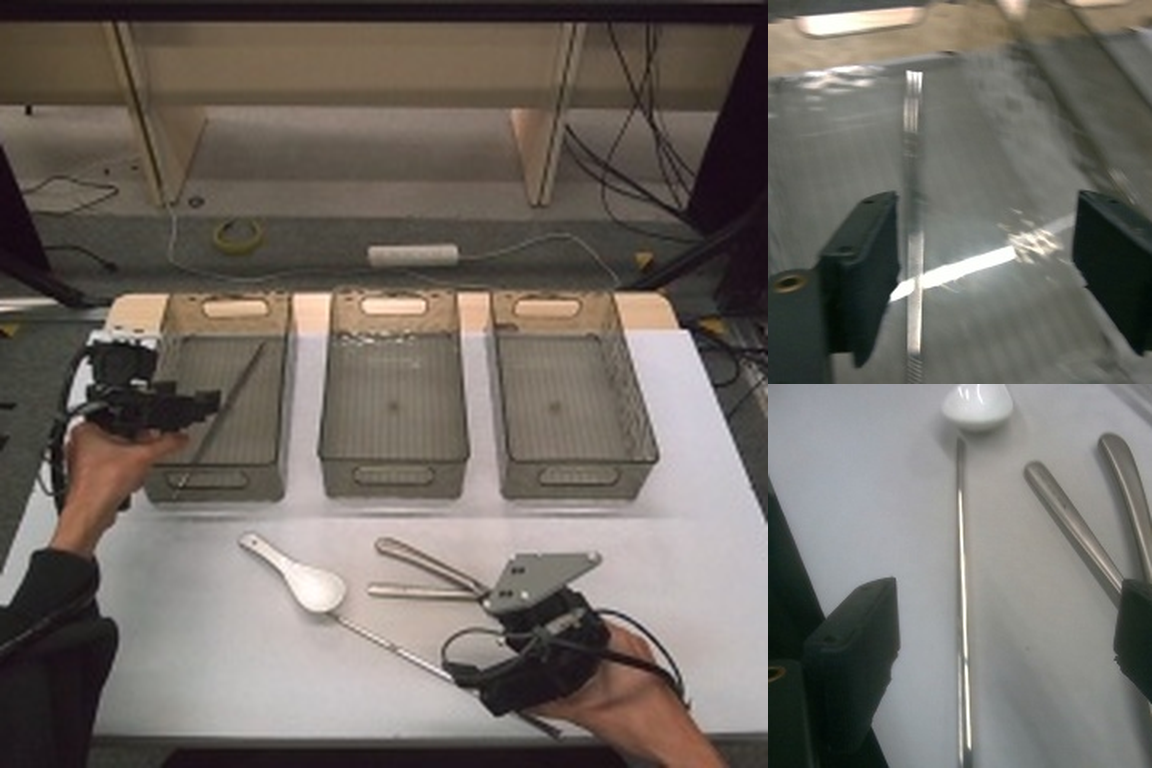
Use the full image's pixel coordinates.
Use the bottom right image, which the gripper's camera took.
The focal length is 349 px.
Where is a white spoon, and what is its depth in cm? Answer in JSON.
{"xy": [976, 403], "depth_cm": 21.5}
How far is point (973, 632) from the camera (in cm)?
16.6
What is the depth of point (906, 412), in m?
0.23
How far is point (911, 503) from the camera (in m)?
0.20
